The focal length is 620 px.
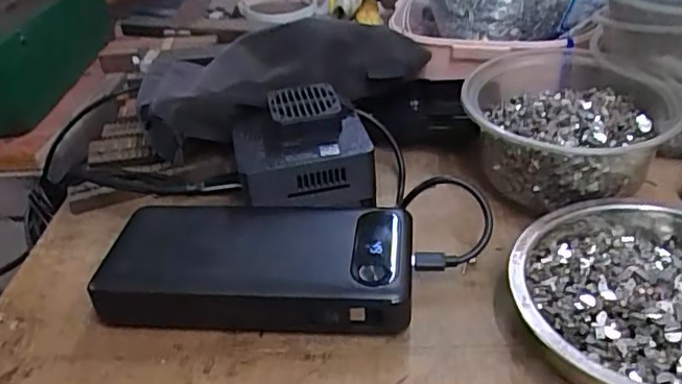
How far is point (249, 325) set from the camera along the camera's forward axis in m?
0.297

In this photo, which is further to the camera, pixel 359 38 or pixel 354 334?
pixel 359 38

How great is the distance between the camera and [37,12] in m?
0.668

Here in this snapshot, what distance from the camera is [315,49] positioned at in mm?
403

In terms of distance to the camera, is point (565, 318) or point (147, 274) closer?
point (565, 318)

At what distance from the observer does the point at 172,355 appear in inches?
11.45

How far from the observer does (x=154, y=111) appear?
15.57 inches

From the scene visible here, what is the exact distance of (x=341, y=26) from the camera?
1.404 ft

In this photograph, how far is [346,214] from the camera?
0.331 meters

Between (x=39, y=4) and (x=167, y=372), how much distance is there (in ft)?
1.809

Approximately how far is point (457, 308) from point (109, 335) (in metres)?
0.173

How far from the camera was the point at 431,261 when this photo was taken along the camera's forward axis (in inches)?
12.34

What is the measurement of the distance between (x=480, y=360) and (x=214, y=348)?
0.123 m

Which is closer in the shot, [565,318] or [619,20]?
[565,318]

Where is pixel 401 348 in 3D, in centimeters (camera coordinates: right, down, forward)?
(2.8, 7.1, 28.4)

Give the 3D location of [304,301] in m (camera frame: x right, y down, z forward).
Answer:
(-0.017, 0.050, 0.283)

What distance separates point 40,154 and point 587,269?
0.460 metres

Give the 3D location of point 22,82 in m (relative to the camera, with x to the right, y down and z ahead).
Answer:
(-0.293, -0.100, 0.567)

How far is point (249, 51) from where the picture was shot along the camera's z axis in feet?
1.336

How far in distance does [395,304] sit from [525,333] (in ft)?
0.205

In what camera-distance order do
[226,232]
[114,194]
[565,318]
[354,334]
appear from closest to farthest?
1. [565,318]
2. [354,334]
3. [226,232]
4. [114,194]

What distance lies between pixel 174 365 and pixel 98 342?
4.5cm

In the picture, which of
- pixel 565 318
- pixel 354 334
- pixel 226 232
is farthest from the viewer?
pixel 226 232
